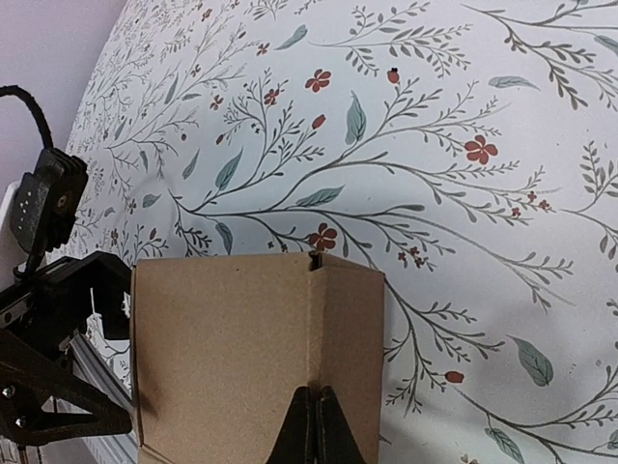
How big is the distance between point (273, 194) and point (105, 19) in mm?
684

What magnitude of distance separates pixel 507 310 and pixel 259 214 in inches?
5.60

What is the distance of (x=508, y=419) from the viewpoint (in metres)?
0.106

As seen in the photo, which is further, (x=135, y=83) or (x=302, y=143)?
(x=135, y=83)

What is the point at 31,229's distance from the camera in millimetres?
125

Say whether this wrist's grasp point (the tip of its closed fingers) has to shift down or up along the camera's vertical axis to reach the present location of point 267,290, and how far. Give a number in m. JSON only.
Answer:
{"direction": "up", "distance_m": 0.033}

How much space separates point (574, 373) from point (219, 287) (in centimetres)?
14.8

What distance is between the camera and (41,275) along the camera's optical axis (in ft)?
0.523

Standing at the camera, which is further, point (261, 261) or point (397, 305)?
point (397, 305)

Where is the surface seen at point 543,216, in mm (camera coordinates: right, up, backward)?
(97, 6, -113)

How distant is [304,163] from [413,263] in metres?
0.082

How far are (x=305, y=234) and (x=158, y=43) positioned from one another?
1.107 ft

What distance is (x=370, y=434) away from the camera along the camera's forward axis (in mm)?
125

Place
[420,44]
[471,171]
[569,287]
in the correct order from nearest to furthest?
[569,287] < [471,171] < [420,44]

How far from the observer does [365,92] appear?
0.167 meters

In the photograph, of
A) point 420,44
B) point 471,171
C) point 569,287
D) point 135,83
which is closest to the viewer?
point 569,287

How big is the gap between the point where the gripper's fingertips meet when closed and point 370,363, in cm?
4.1

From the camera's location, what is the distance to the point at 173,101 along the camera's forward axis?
0.276 m

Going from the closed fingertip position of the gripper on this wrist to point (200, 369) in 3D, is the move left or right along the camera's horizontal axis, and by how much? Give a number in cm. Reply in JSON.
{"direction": "left", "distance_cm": 4.4}

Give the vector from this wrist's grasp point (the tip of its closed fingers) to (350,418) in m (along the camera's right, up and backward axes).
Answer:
(0.014, -0.018, -0.017)

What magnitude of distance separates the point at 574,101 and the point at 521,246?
0.239ft

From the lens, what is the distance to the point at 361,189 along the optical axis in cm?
16.0

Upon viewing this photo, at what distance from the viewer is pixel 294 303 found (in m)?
0.103

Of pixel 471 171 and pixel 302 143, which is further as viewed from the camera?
pixel 302 143

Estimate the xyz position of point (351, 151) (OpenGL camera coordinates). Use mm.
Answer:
(22, 41, -167)

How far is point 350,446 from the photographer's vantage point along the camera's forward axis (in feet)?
0.201

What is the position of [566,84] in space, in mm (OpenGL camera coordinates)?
(118, 67, -110)
